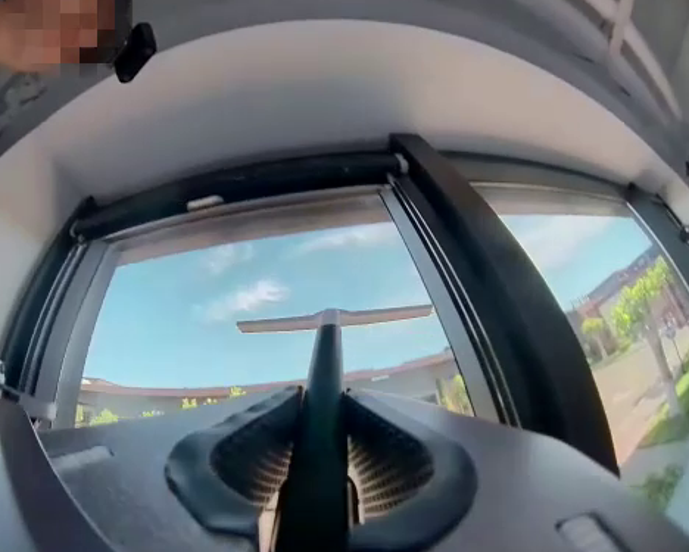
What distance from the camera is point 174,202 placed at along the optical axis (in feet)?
1.19

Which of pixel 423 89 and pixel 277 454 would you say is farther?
pixel 423 89

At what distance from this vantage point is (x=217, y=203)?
385 mm

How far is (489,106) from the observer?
456mm

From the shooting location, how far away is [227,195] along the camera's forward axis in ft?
1.25

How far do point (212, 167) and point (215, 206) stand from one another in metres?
0.15

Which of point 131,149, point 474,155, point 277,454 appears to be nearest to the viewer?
point 277,454

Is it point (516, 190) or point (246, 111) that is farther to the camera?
point (516, 190)

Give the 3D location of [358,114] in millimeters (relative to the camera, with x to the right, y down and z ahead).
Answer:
(38, -360, 440)

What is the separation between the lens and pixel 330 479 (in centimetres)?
6.6

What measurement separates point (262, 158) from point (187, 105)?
0.20 metres

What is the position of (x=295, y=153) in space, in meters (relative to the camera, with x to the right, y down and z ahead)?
(-0.111, -0.291, 0.483)

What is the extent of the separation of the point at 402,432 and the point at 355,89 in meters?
0.56

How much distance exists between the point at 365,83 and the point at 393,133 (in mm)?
136

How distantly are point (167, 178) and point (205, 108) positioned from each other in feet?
0.67

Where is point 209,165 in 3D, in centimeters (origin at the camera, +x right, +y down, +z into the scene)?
(-31.3, -26.8, 44.4)

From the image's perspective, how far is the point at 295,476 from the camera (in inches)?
2.63

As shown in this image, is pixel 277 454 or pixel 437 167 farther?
pixel 437 167

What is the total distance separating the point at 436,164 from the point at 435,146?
0.17 m

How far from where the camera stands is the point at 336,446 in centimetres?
8.0

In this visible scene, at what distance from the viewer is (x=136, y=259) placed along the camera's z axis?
43.5 centimetres

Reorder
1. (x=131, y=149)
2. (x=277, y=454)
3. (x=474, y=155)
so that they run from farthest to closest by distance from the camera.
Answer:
(x=474, y=155) > (x=131, y=149) > (x=277, y=454)

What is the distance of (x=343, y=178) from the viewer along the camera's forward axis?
414mm
